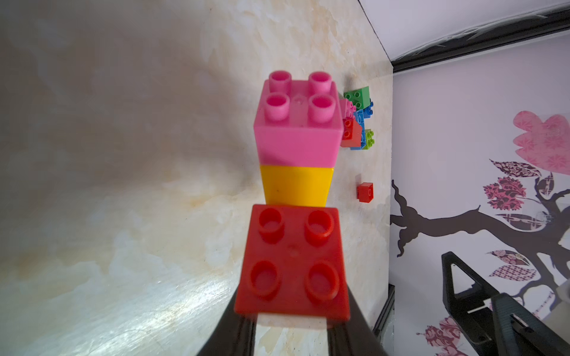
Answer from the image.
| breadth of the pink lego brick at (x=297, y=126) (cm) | 3.0 |
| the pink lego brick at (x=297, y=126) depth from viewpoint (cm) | 6.8 |
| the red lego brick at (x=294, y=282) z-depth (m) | 0.062 |
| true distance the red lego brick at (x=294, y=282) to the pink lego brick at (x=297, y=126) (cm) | 4.7 |
